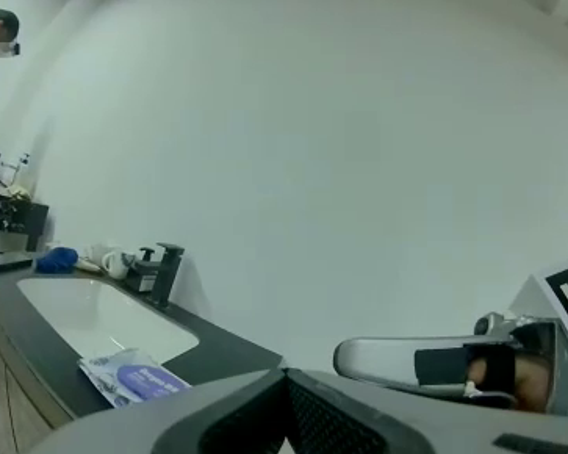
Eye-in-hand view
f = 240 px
the depth at the spot at pixel (412, 190), in m? Roughly is fine. Format: JSON
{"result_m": 0.57}
the depth at the spot at pixel (136, 205), in m? Roughly is fine. Format: JSON
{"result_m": 0.75}
the depth at the spot at pixel (368, 306), in m? Roughly is fine. Format: JSON
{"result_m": 0.55}
the depth at the spot at pixel (91, 254), in m? Roughly is fine. Format: JSON
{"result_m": 0.66}
the depth at the spot at pixel (161, 356), in m? Roughly is fine. Format: JSON
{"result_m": 0.50}
